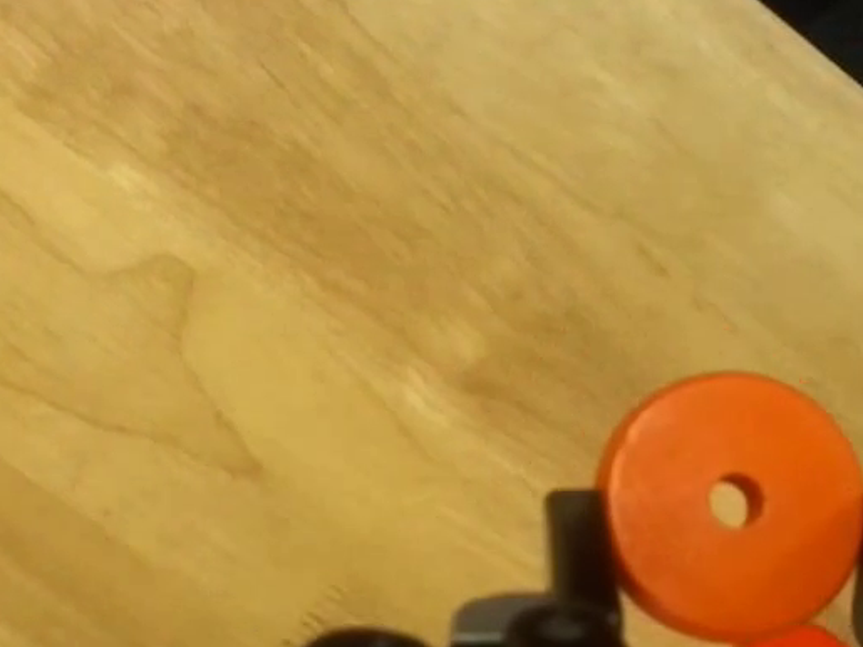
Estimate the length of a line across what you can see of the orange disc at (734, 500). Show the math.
Actual size ≈ 3.5 cm
Edges: (703, 374), (768, 635)
Size in pixels = √((768 − 703)² + (635 − 374)²) = 269 px
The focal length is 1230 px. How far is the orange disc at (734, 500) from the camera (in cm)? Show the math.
Depth = focal length × actual size ÷ size in pixels = 1230 × 3.5 ÷ 269 = 16.0 cm
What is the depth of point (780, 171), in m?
0.345
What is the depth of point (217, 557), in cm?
33.4
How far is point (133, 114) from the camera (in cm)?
32.4
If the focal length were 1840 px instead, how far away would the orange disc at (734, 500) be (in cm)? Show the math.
Depth = focal length × actual size ÷ size in pixels = 1840 × 3.5 ÷ 269 = 23.9 cm
